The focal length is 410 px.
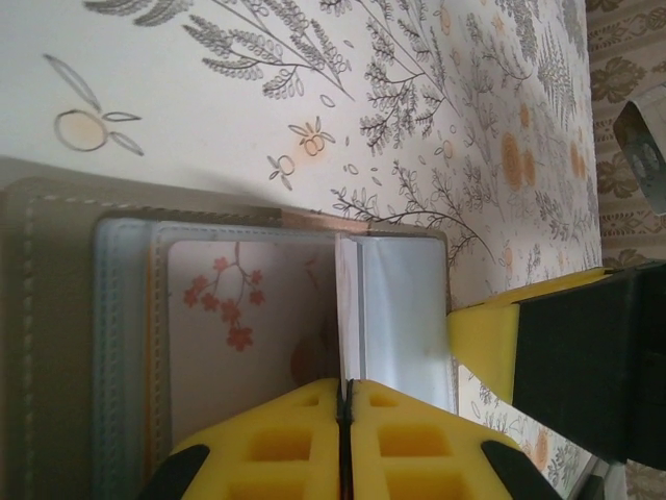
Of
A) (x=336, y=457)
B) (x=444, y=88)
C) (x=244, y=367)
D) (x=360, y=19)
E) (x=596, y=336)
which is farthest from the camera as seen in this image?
(x=444, y=88)

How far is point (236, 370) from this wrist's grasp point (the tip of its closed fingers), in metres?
0.03

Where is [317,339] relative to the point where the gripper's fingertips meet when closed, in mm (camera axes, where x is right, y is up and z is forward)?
(-7, 9, 22)

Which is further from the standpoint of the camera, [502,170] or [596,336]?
[502,170]

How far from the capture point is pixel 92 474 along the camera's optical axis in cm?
7.3

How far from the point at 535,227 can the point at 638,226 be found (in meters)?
0.37

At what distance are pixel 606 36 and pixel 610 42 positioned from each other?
1.1 centimetres

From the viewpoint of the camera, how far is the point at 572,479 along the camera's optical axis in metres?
0.34

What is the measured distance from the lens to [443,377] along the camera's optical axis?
16.6cm

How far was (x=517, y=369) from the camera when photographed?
13.7cm

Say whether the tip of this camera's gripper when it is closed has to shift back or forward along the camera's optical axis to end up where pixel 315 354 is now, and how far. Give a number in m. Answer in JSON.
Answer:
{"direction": "forward", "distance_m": 0.020}

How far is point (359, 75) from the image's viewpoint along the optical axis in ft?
0.48

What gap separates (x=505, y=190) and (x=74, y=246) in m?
0.24

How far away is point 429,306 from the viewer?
0.16m

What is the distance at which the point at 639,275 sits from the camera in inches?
4.78

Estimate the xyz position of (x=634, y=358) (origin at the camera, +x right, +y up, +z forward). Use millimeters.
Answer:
(90, -33, 121)

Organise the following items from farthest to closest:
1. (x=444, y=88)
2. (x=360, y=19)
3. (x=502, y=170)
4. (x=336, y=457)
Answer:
(x=502, y=170), (x=444, y=88), (x=360, y=19), (x=336, y=457)

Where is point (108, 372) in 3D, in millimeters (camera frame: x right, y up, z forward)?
(-43, -23, 76)

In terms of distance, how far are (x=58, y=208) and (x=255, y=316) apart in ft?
0.16

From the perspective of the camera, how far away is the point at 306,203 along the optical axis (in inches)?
4.79

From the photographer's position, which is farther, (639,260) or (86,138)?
(639,260)

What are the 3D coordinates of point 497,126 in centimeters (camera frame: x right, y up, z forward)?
(10.2, 7.8, 25.4)

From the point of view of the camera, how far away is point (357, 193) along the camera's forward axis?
0.462ft

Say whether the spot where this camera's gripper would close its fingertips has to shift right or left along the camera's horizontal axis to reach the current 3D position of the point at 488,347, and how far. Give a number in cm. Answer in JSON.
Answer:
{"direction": "right", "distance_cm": 5.3}

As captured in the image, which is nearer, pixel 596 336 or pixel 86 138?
pixel 86 138

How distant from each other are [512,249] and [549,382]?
0.14 metres

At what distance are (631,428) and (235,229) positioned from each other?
132mm
